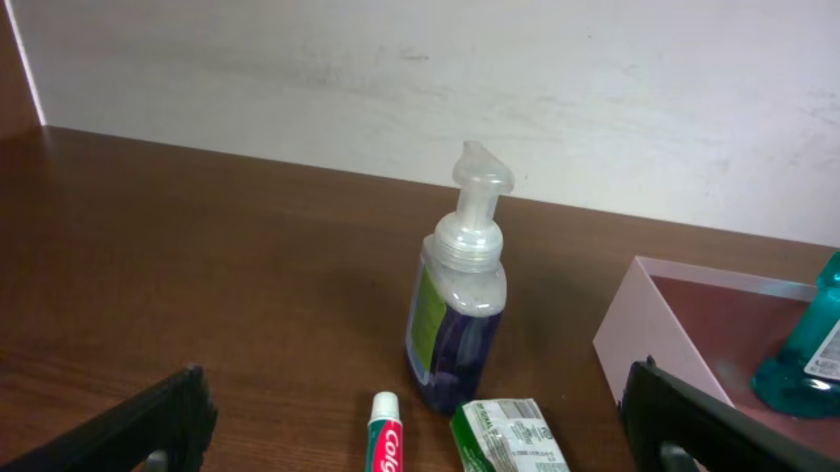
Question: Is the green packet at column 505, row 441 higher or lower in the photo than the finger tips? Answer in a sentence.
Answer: In the photo, the green packet at column 505, row 441 appears lower than the finger tips.

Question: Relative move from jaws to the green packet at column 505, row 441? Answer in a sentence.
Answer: It's 48 mm to the right, 135 mm down and 93 mm forward.

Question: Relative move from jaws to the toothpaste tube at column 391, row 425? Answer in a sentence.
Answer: It's 17 mm to the left, 138 mm down and 105 mm forward.

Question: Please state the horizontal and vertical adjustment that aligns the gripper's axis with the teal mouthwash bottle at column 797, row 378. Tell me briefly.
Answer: Go 286 mm to the right and 165 mm down.

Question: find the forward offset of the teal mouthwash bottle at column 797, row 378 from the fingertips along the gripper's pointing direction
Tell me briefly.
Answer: Looks like 171 mm.

